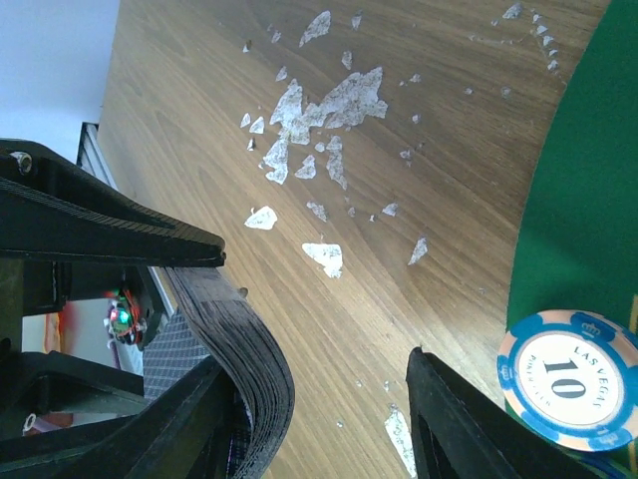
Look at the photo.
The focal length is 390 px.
How far is pixel (x=477, y=318) from me, looking through this camera? (Unit: mm) Roughly is fine. 153
How far is pixel (x=410, y=45) from me, looking through this camera? (Unit: mm) Roughly is fine. 175
How far is pixel (x=129, y=35) from me, looking through this camera? (Unit: mm) Roughly is fine. 473
How far is pixel (x=210, y=328) from me, looking through this camera? (Unit: mm) Roughly is fine. 82
